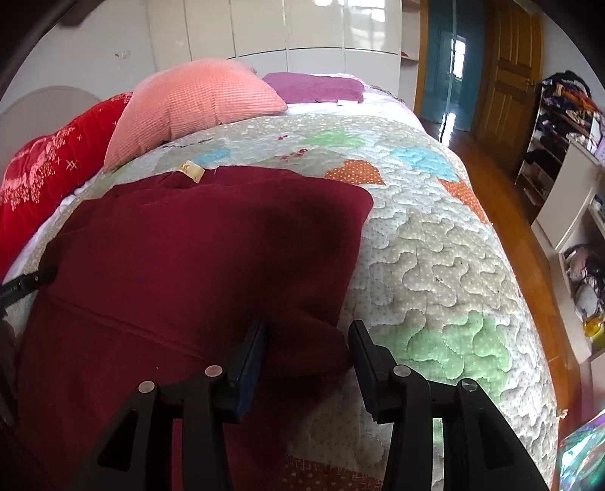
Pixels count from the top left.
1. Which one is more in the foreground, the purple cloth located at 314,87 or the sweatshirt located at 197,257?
The sweatshirt
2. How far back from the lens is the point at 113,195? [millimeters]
244 mm
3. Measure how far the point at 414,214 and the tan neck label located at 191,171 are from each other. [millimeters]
250 mm
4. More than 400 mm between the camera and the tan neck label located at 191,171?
No
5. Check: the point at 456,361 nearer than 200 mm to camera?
Yes
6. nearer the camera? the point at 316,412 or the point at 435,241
The point at 316,412
